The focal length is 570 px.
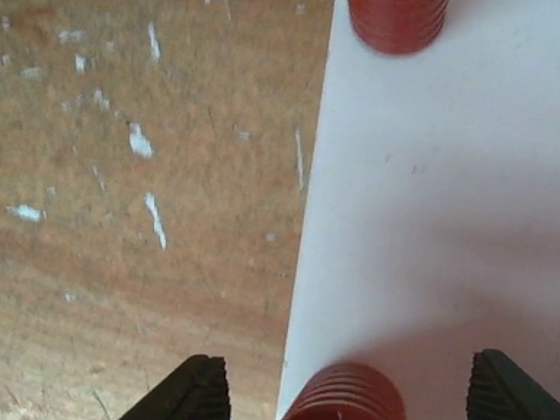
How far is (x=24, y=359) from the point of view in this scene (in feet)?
0.64

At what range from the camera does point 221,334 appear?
0.601ft

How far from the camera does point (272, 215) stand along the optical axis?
18.4 centimetres

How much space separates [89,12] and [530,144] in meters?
0.16

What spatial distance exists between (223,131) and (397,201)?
0.06 metres

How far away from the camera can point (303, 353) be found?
0.534ft

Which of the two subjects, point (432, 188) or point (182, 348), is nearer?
point (432, 188)

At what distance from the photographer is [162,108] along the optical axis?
0.20 metres

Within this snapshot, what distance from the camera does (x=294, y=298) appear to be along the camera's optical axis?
166 mm

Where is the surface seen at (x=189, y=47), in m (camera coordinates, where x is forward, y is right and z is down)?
(0.196, -0.030, -0.056)

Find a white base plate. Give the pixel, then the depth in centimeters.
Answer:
[511, 202], 15.7 centimeters

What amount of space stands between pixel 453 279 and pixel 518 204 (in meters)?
0.03

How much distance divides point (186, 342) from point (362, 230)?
0.07 m

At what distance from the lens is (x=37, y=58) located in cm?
20.5

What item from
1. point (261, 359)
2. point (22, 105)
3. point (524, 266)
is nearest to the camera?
point (524, 266)

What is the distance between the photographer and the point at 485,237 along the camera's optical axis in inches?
6.18

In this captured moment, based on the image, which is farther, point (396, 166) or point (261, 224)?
point (261, 224)

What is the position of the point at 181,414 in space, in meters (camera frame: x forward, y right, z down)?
(0.075, -0.012, 0.026)
